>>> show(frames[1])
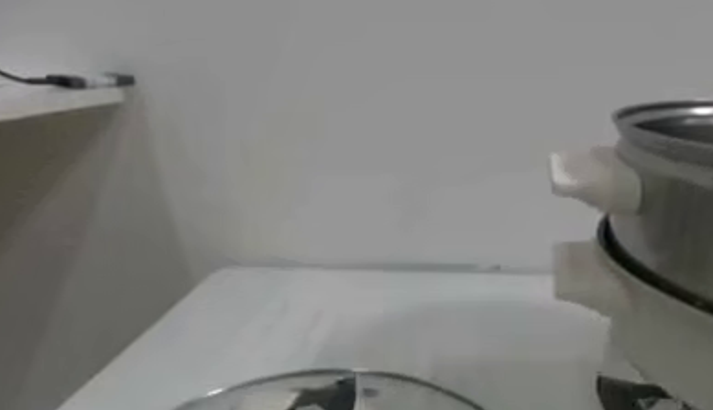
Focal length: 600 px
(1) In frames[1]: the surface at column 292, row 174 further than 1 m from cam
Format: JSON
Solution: {"result": false}
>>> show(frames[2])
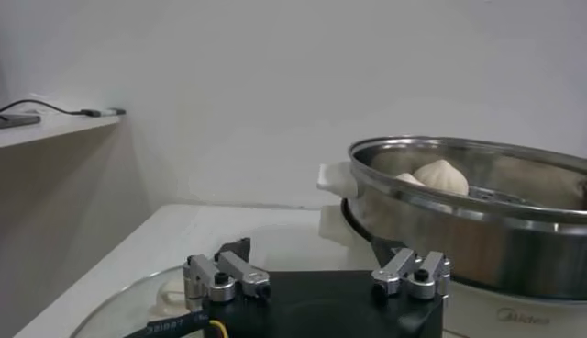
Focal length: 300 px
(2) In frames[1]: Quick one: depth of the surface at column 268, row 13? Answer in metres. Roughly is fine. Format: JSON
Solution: {"result_m": 0.68}
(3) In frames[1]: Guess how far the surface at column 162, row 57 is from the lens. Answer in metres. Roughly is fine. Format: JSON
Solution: {"result_m": 0.71}
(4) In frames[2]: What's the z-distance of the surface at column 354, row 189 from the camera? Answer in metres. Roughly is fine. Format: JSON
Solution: {"result_m": 0.33}
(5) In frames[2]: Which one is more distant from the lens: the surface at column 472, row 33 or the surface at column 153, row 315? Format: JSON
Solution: {"result": "surface at column 472, row 33"}
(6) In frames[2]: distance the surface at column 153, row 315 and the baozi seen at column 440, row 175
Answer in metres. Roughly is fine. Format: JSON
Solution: {"result_m": 0.42}
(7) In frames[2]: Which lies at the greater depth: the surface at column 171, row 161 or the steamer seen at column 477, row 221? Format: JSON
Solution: {"result": "surface at column 171, row 161"}
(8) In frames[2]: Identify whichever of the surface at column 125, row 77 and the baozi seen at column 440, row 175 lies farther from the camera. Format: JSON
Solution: {"result": "surface at column 125, row 77"}
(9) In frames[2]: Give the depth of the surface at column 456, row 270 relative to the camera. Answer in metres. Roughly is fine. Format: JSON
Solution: {"result_m": 0.25}
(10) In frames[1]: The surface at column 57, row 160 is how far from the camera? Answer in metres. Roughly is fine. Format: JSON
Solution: {"result_m": 0.77}
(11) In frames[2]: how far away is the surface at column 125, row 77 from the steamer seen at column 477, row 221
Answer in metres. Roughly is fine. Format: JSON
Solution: {"result_m": 0.72}
